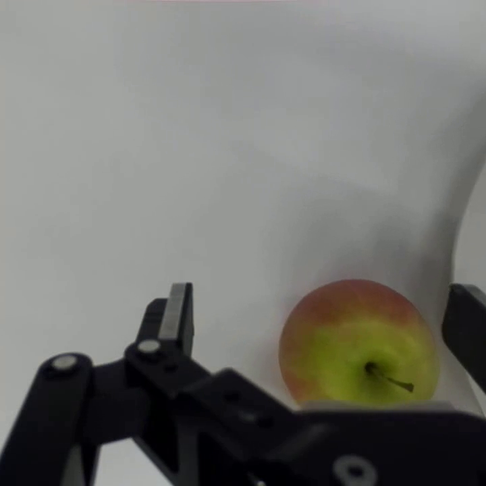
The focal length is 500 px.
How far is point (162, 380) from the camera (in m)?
0.107
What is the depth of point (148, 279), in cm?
25.5
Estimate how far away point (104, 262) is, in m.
0.254
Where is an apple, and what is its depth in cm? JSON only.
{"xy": [359, 358], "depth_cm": 19.7}
